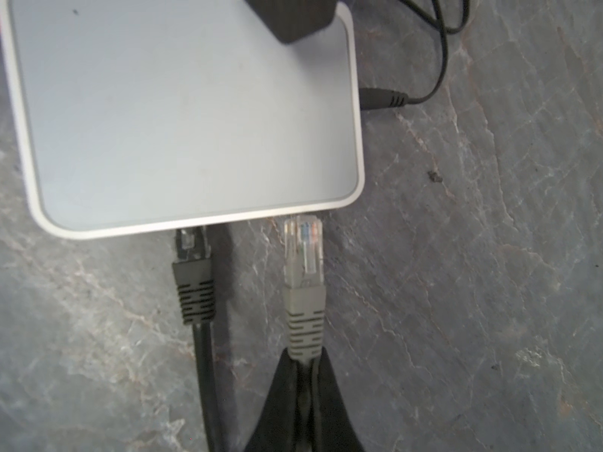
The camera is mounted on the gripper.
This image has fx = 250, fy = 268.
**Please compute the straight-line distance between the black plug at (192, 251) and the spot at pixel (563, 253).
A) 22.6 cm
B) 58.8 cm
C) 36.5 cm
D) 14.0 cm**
A

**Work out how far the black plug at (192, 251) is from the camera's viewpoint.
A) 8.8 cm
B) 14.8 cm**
A

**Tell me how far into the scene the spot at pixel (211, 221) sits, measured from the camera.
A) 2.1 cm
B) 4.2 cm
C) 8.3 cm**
C

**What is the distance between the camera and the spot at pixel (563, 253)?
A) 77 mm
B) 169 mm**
B

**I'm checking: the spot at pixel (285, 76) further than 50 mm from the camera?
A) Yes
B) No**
A

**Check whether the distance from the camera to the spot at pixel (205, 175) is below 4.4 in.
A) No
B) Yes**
B

